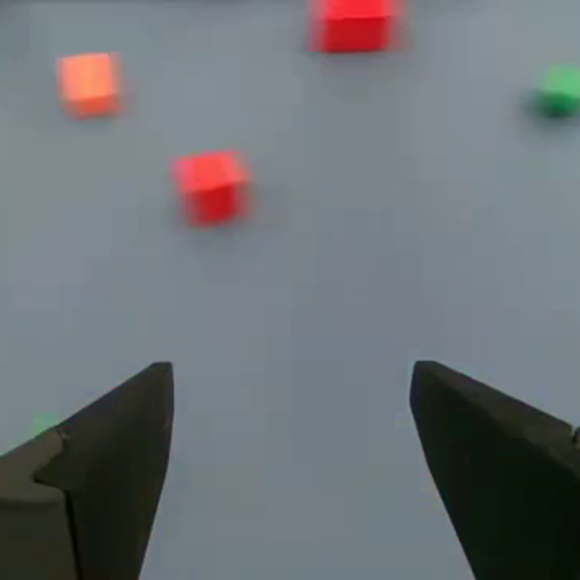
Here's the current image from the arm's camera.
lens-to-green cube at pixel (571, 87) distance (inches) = 14
